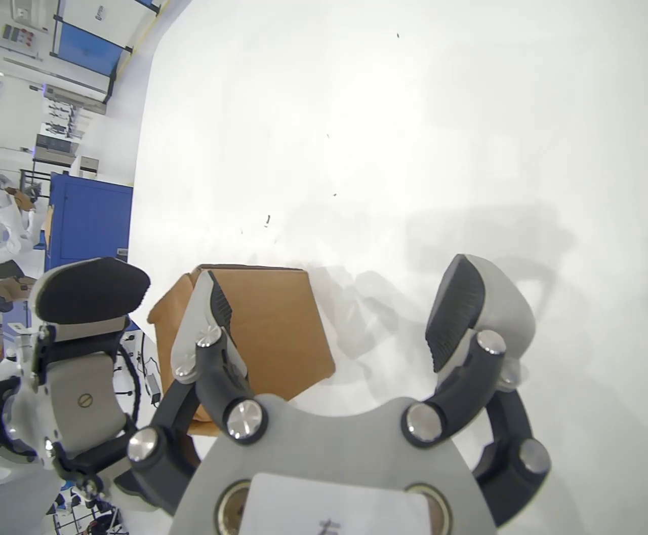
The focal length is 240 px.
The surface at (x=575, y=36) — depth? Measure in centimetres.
9.9
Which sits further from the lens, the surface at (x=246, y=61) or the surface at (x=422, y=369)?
surface at (x=246, y=61)
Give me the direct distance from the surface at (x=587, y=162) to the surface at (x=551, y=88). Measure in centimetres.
4.0
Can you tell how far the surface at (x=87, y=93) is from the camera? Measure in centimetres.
348.0
